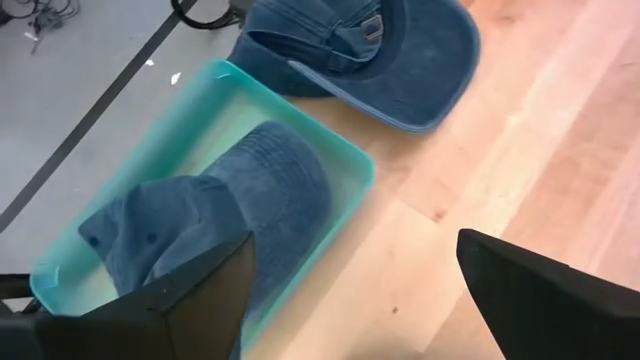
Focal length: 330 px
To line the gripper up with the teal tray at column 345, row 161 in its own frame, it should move 1 centimeter to the right and 2 centimeters down.
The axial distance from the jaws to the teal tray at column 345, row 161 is 17 centimeters.
